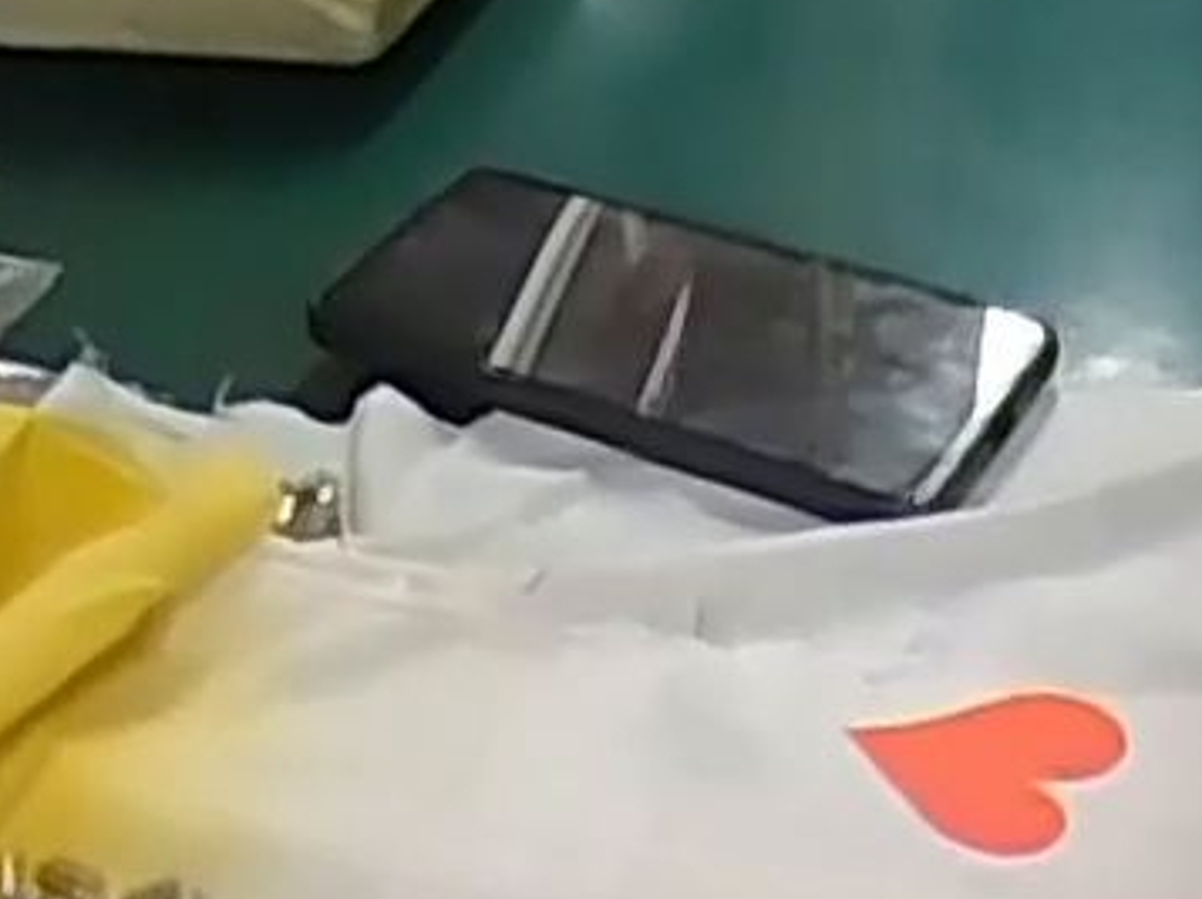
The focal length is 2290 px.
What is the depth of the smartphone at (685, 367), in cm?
53.4
